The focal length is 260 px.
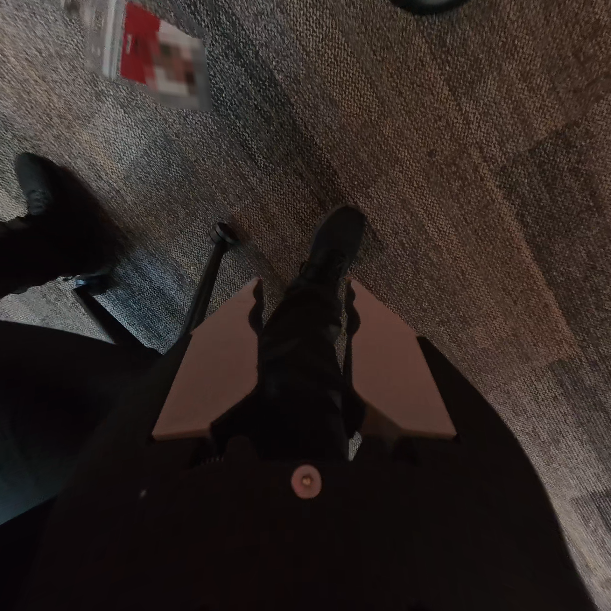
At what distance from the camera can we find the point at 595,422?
2.283 ft

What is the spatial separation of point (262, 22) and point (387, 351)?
0.702m

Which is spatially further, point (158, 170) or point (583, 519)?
point (583, 519)

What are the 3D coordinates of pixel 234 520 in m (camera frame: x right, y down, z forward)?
(-0.012, 0.037, 0.045)

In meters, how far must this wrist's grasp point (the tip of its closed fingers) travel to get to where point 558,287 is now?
0.733

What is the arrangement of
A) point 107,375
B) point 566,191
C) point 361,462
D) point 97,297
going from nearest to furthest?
point 361,462, point 107,375, point 566,191, point 97,297

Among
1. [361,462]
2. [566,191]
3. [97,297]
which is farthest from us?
[97,297]

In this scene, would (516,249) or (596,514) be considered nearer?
(516,249)

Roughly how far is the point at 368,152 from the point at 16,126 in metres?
0.818

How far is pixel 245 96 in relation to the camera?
53.6 cm

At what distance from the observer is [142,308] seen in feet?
2.398

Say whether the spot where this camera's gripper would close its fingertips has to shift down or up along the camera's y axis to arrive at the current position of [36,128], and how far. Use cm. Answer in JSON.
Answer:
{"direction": "up", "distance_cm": 39.8}

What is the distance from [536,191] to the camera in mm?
536

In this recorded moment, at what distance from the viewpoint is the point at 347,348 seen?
0.306 ft

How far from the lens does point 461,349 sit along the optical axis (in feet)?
2.196

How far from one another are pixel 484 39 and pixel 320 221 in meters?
0.431

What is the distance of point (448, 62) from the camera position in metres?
0.484

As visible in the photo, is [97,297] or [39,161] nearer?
[39,161]

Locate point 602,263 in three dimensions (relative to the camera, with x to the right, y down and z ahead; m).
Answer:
(0.656, -0.092, 0.566)

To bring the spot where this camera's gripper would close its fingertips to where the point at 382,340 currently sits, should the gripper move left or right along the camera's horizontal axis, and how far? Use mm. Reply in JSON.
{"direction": "right", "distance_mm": 28}

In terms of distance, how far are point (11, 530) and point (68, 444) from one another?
0.055 m

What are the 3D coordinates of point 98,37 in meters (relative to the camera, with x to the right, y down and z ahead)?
(-0.286, -0.370, 0.354)

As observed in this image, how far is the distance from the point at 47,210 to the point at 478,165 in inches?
37.70

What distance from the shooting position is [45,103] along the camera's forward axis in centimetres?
57.8

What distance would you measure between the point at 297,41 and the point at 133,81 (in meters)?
0.359

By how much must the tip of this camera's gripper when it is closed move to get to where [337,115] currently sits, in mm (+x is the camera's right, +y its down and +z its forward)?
(67, -379, 378)

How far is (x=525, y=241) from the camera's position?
569 mm
